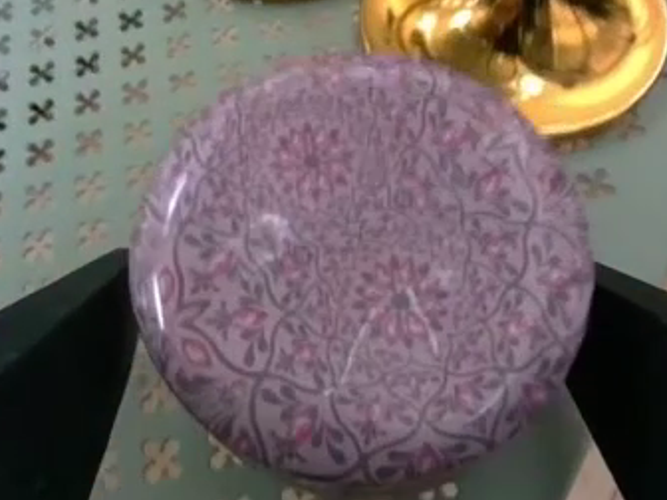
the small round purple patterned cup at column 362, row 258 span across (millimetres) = 55
